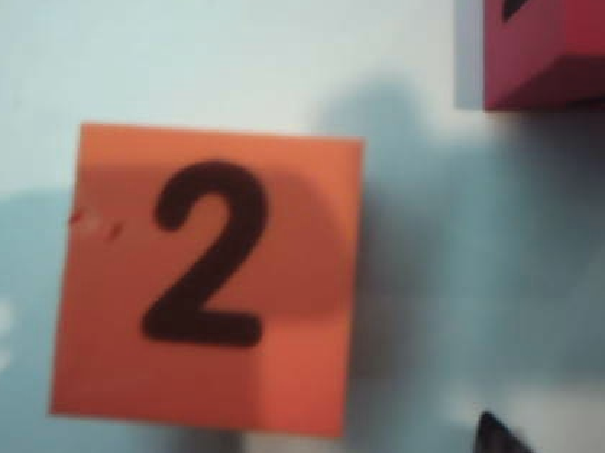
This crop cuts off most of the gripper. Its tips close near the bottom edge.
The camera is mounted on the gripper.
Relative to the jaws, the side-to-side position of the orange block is 0.1 inches left.
